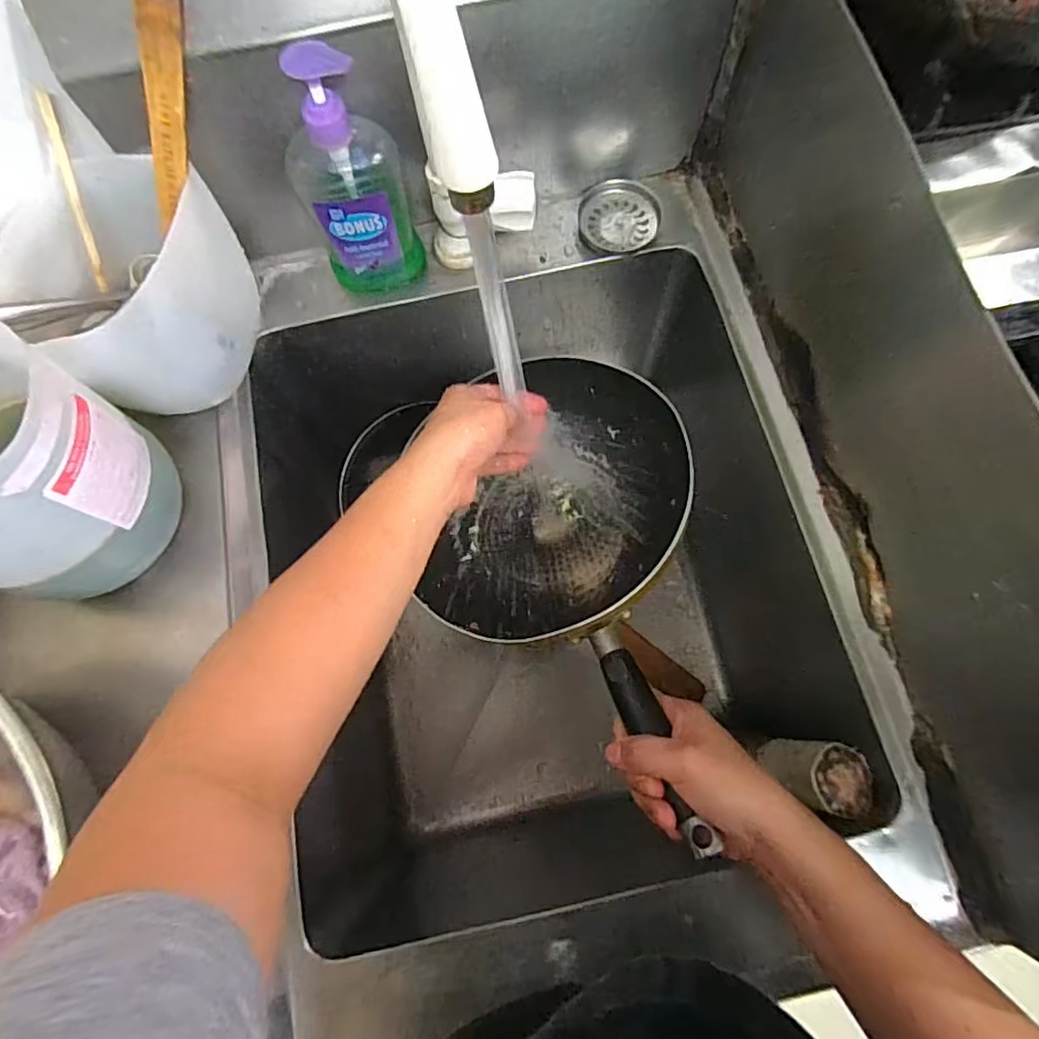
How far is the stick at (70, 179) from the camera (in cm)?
43.7
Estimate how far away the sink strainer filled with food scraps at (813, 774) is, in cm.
46.1
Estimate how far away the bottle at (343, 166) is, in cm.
45.9
